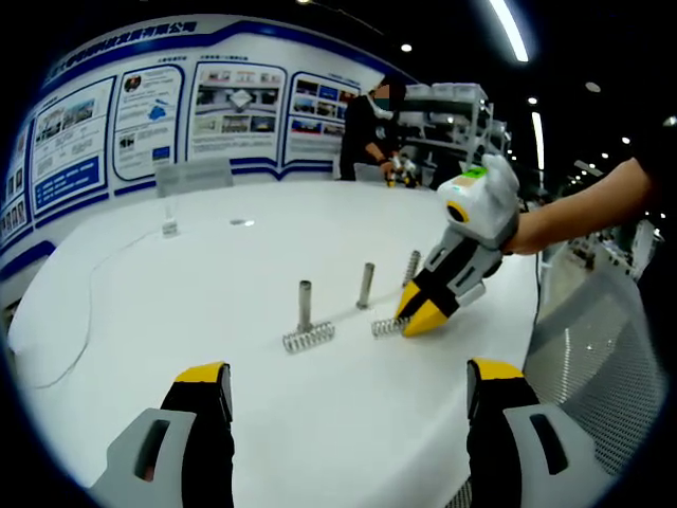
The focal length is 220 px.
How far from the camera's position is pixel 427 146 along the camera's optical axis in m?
2.268

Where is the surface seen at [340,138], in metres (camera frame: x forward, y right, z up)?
(2.455, -0.061, 1.476)

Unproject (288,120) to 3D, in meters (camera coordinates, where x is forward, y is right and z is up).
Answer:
(1.963, -0.593, 1.450)

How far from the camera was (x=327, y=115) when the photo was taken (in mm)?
2203

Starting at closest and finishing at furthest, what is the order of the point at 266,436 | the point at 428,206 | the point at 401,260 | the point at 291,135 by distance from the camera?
the point at 266,436 < the point at 401,260 < the point at 428,206 < the point at 291,135

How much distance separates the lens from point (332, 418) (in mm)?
143

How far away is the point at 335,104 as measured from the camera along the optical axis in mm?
2183

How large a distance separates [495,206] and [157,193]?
117.8 cm

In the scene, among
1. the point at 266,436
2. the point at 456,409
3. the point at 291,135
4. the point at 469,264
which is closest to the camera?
the point at 266,436

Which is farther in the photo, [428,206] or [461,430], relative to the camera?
[428,206]

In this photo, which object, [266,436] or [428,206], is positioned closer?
[266,436]

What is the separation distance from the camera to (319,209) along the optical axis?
676 mm

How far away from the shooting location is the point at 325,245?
0.434 meters

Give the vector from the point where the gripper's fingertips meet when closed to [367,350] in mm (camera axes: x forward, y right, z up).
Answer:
(98, 19, -35)

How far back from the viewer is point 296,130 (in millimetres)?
2079

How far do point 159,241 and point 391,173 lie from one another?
4.344ft

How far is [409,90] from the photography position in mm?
2136

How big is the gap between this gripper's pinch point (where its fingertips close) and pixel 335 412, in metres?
0.072

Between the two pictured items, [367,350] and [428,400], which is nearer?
[428,400]

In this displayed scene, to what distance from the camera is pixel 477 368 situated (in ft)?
0.278

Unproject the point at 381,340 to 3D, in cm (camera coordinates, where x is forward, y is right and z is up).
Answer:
(22.7, 3.9, -8.7)

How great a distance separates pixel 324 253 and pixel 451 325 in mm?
245

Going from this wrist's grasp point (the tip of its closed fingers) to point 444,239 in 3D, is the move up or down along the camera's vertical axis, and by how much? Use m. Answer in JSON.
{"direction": "up", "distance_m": 0.081}

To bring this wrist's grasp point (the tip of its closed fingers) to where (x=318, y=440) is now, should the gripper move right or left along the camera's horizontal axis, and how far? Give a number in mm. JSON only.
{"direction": "left", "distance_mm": 23}

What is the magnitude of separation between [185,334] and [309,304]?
14.5 cm

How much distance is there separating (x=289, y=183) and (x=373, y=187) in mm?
481

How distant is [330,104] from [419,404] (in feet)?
9.095
